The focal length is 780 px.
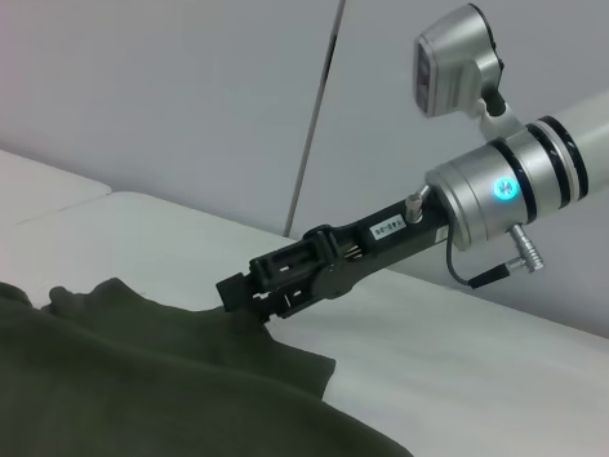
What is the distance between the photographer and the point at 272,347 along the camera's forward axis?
1.682 feet

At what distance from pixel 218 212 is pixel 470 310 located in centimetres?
27.5

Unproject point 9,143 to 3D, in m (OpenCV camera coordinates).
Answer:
(-0.324, -0.093, 0.858)

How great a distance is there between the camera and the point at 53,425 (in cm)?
38.1

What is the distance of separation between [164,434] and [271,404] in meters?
0.066

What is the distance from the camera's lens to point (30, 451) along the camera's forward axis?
0.358 metres

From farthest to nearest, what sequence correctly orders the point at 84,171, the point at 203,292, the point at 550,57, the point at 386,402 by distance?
1. the point at 84,171
2. the point at 550,57
3. the point at 203,292
4. the point at 386,402

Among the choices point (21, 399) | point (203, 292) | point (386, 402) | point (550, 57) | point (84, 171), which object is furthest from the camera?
point (84, 171)

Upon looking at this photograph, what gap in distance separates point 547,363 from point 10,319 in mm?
405

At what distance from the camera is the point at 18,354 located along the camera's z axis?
0.436 metres

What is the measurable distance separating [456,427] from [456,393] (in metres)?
0.050

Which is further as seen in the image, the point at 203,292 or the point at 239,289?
the point at 203,292

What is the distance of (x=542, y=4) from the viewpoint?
705 mm

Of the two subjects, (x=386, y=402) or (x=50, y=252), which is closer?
(x=386, y=402)

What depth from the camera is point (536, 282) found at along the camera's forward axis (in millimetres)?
754

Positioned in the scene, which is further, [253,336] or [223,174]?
[223,174]

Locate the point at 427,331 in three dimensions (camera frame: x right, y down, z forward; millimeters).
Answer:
(98, 82, 634)

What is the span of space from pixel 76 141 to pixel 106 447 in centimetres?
52.8

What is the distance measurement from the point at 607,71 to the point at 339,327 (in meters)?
0.335

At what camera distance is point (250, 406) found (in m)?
0.434

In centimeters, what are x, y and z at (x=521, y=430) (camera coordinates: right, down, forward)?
(13.7, 12.8, 50.5)

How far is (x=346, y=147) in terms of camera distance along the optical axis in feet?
2.540

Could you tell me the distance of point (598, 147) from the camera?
0.478 metres
